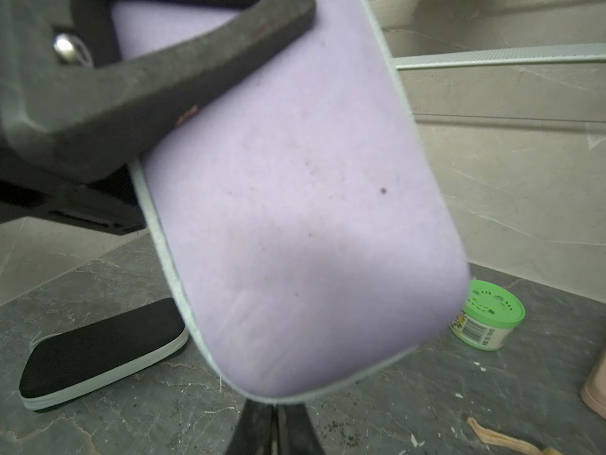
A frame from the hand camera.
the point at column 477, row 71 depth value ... 0.401 meters
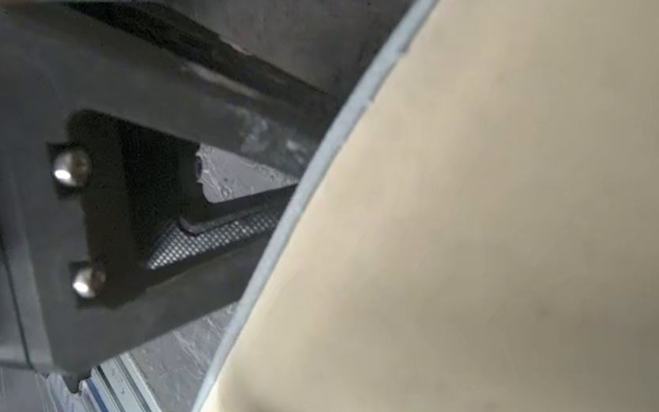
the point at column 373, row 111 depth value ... 0.073 meters
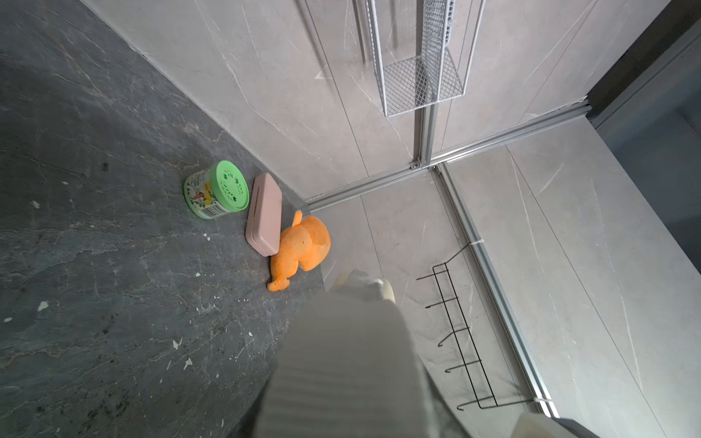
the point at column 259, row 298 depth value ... 0.412 meters
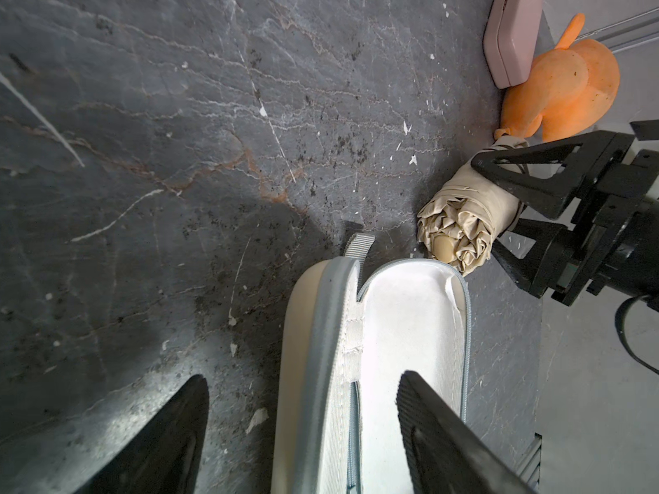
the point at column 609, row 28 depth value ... 0.557 meters
